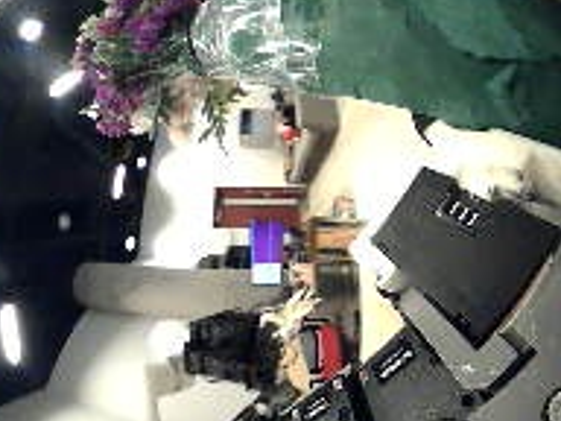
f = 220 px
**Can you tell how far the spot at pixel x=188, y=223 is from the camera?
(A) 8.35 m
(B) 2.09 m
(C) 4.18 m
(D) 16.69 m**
(C) 4.18 m

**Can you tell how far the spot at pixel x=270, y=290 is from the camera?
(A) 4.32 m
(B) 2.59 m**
(B) 2.59 m

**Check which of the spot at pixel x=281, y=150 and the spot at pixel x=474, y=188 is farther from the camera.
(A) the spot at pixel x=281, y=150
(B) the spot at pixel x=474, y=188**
(A) the spot at pixel x=281, y=150

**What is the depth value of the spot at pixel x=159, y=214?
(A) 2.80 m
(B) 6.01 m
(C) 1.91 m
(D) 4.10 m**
(D) 4.10 m

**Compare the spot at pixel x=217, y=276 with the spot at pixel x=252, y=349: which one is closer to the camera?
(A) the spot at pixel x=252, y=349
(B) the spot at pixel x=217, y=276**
(A) the spot at pixel x=252, y=349

